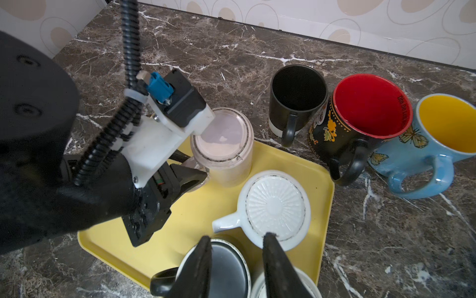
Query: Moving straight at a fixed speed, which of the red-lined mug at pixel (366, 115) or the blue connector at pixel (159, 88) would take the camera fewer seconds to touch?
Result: the blue connector
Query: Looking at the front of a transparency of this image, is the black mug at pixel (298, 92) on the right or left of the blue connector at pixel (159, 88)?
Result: right
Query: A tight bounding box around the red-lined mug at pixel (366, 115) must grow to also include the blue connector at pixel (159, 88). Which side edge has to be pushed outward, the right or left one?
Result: left
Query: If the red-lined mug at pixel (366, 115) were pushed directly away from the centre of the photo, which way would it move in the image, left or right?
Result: right
